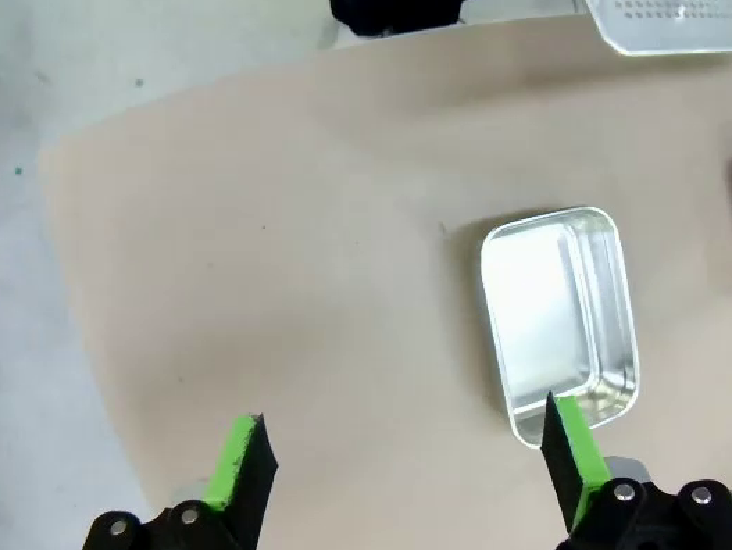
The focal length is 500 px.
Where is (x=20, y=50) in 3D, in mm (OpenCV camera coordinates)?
(-1056, -668, 1168)

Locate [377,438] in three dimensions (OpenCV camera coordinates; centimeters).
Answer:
(0.9, 13.9, 41.5)

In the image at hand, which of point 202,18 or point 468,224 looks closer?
point 468,224

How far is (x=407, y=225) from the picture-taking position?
1.344 ft

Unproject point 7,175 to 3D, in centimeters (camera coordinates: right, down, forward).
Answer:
(-102.0, -27.6, 116.3)

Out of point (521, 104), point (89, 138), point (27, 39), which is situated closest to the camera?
point (89, 138)

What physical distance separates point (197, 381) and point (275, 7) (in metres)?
1.21

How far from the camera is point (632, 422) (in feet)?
1.50

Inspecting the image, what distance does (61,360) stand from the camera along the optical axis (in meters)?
1.20

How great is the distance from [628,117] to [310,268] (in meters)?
0.34

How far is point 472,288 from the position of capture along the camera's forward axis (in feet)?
1.38

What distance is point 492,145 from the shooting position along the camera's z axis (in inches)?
16.43

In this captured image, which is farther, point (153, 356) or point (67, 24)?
point (67, 24)

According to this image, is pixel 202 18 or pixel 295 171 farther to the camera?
pixel 202 18

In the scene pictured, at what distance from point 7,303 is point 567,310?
1.40m

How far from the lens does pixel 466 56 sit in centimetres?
41.0

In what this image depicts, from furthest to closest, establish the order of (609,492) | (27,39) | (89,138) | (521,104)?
1. (27,39)
2. (521,104)
3. (89,138)
4. (609,492)

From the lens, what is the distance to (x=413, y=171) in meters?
0.41

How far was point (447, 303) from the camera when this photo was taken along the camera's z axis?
1.370 feet

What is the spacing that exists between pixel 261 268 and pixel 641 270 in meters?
0.36

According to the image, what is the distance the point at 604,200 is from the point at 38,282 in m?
1.35

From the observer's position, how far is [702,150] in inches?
17.89

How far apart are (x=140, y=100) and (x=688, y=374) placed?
53.46 inches
